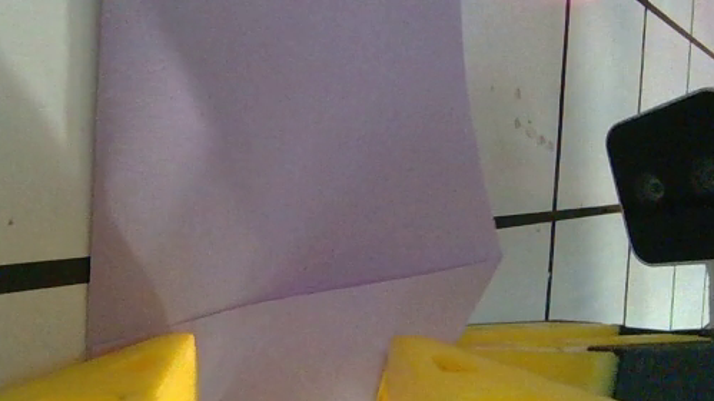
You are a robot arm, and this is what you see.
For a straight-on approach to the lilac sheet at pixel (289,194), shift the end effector 0.0 inches left and 0.6 inches up.
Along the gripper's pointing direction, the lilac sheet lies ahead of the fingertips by 1.2 inches.
